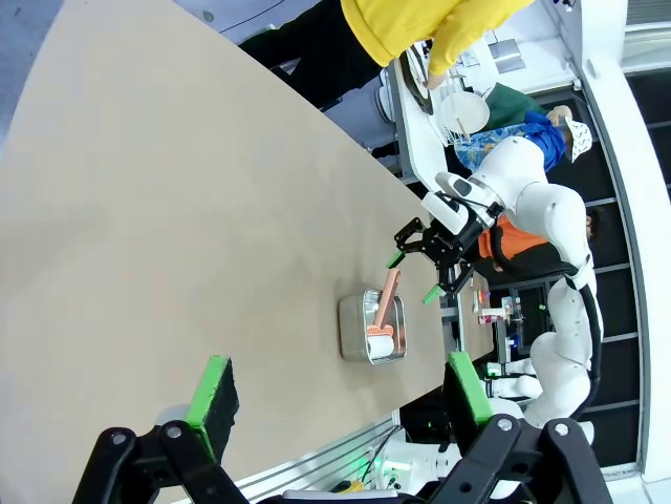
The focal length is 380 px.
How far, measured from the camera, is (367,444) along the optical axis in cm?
93.9

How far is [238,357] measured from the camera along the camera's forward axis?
0.424 m

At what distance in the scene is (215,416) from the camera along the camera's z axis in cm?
11.3

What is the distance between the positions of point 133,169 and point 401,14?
92.0cm

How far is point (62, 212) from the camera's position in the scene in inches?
10.52

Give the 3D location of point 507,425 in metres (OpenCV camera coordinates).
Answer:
(0.052, 0.050, 0.099)

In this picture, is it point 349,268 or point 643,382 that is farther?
point 643,382

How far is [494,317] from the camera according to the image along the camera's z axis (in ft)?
7.589

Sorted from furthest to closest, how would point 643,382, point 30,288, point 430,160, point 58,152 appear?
point 643,382
point 430,160
point 58,152
point 30,288

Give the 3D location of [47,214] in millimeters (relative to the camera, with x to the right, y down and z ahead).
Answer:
(-242, -36, 255)

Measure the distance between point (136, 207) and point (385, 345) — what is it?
0.487 m

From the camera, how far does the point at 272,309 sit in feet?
1.616

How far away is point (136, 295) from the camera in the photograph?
0.324m

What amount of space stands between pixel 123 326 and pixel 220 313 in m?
0.125

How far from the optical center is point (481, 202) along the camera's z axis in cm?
59.2

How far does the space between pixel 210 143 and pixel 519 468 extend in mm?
454

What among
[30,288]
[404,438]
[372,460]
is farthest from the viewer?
[404,438]

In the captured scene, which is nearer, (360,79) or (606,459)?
(360,79)

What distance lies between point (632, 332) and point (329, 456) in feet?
12.917

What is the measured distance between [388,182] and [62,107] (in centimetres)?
80.2

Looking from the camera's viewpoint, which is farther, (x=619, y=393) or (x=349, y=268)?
(x=619, y=393)

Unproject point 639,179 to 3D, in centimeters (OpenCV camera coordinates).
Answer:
(316.9, -81.9, 300.3)

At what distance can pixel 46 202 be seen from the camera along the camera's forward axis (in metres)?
0.254
